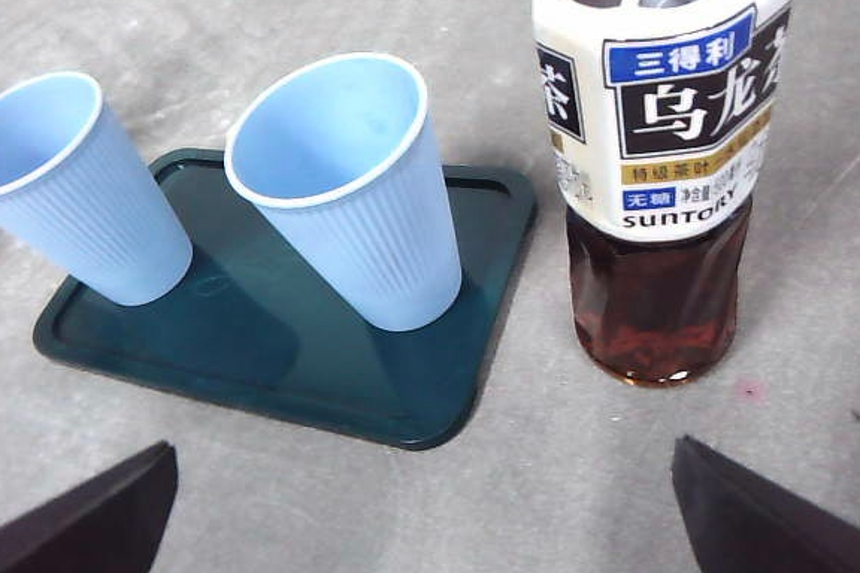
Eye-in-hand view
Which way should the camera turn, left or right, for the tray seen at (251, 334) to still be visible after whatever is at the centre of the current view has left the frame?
left
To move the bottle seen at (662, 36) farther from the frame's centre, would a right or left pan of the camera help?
left
